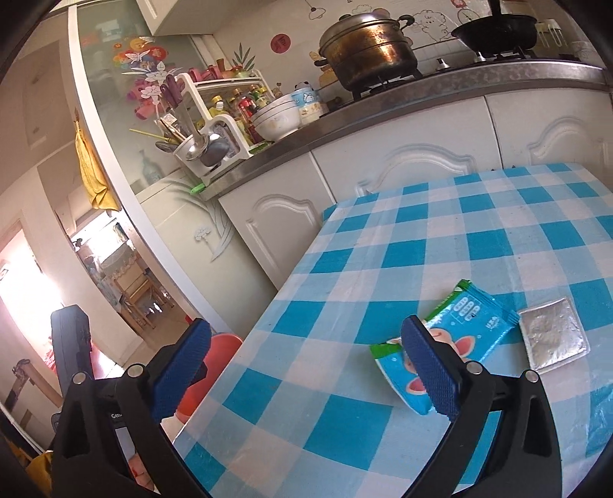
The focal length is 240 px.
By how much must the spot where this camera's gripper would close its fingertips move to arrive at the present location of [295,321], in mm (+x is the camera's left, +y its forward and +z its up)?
(17, 147, -46)

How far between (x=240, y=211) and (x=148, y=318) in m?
2.47

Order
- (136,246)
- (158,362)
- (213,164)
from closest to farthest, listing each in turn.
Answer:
1. (158,362)
2. (213,164)
3. (136,246)

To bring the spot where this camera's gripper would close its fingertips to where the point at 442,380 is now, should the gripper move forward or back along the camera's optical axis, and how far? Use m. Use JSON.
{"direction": "back", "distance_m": 0.064}

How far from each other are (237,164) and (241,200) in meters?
0.12

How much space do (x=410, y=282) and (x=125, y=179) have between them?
2.547 feet

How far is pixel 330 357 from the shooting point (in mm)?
210

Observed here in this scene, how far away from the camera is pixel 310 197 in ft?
1.95

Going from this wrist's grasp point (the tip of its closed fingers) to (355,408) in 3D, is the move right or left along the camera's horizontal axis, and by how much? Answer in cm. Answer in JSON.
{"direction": "right", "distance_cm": 3.6}

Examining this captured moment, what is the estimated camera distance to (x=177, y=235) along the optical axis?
71.4 cm

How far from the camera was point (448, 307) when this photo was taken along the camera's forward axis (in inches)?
6.72

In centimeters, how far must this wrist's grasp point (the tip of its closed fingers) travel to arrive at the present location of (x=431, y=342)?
6.8

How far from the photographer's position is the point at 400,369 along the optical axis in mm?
153

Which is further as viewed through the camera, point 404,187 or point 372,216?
point 404,187

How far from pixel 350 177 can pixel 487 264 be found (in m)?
0.38

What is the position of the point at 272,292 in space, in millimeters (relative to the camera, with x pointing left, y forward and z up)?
(156, 1019, -171)

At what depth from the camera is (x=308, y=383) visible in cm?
19.4

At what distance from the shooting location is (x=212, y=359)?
0.48 m

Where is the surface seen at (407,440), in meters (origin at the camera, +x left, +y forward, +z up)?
(-0.068, 0.112, -0.128)

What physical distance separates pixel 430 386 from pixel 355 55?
67.2cm

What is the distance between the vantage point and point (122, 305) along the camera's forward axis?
6.382ft

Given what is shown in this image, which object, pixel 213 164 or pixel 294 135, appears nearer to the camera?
pixel 294 135

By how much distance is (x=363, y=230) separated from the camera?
38.8 centimetres

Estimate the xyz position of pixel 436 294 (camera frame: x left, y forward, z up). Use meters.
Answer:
(-0.129, 0.208, -0.041)

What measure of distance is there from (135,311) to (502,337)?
2.91 meters

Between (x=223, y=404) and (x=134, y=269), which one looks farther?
(x=134, y=269)

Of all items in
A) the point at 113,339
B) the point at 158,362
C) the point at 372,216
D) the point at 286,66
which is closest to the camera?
the point at 158,362
